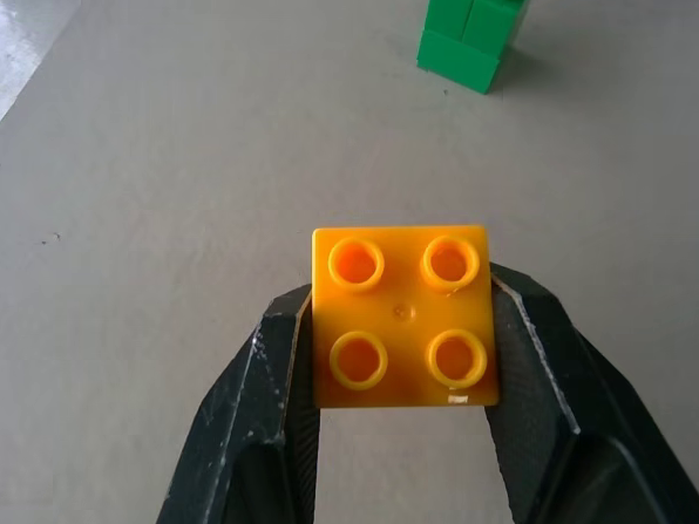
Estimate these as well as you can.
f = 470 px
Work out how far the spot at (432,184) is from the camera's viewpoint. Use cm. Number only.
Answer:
15.4
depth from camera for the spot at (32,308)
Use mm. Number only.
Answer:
133
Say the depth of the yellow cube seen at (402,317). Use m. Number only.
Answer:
0.082
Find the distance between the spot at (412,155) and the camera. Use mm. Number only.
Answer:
159
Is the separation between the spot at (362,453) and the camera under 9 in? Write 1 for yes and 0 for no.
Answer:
1
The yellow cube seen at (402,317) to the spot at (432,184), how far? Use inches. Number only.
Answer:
3.3
